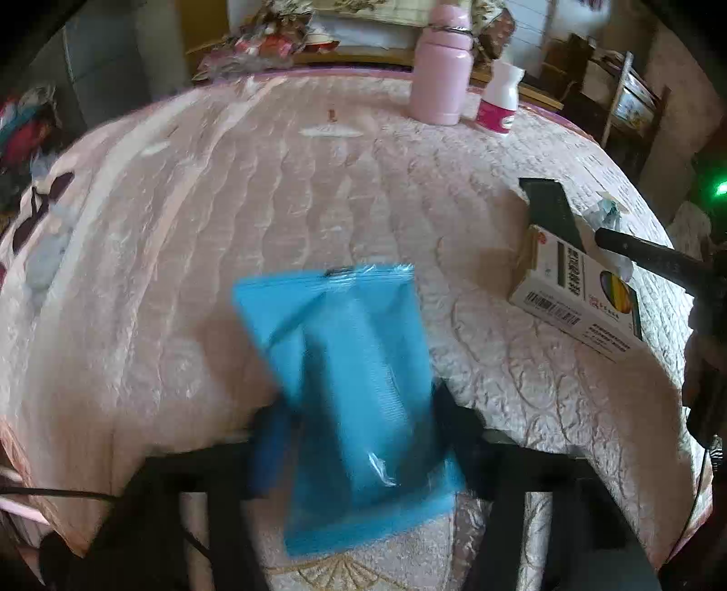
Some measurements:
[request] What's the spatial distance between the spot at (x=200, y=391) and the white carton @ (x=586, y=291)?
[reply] Approx. 22.3 cm
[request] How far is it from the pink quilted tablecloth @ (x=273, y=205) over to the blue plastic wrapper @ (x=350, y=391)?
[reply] Approx. 15.7 cm
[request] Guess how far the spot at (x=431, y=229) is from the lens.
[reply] Approx. 18.1 cm
